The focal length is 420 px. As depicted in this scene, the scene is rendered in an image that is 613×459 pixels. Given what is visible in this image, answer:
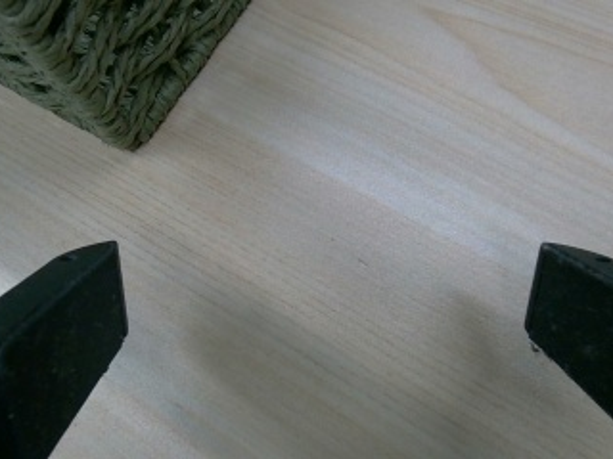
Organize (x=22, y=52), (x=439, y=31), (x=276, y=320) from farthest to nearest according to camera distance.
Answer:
(x=439, y=31) > (x=276, y=320) > (x=22, y=52)

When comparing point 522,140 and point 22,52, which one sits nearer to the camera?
point 22,52

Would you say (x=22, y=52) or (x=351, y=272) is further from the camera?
(x=351, y=272)

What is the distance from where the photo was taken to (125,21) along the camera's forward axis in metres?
0.10

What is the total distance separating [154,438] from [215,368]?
0.077 ft

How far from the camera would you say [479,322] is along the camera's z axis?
4.38 inches

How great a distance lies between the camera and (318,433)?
0.344 ft

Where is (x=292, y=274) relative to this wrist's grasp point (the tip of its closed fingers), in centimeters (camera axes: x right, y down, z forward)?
(-0.8, 0.6, 0.4)

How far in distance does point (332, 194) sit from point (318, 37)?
5.7 centimetres

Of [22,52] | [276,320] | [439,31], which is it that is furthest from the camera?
[439,31]

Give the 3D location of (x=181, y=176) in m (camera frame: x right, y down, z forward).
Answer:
(-0.039, -0.016, 0.127)

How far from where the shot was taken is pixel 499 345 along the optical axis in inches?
4.31

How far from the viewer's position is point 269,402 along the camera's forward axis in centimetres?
10.7

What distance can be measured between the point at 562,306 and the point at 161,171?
109 mm

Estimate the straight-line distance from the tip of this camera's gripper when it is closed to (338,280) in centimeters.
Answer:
1.0

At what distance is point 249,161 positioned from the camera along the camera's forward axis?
0.13 metres

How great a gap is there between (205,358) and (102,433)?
0.108ft

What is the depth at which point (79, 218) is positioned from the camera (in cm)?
12.4

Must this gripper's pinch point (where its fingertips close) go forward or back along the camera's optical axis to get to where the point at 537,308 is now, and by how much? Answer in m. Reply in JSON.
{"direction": "back", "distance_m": 0.026}

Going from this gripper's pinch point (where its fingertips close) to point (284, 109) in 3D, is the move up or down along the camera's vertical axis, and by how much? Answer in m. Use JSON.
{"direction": "up", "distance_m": 0.044}

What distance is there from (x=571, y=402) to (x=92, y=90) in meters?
0.14

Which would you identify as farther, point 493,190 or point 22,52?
point 493,190

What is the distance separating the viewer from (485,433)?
0.10 metres

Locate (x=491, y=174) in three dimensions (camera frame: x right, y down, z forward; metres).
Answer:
(0.054, -0.016, 0.123)

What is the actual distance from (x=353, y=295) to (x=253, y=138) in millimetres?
57

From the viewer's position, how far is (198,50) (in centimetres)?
12.9

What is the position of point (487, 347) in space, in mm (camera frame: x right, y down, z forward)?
(47, 30, 109)
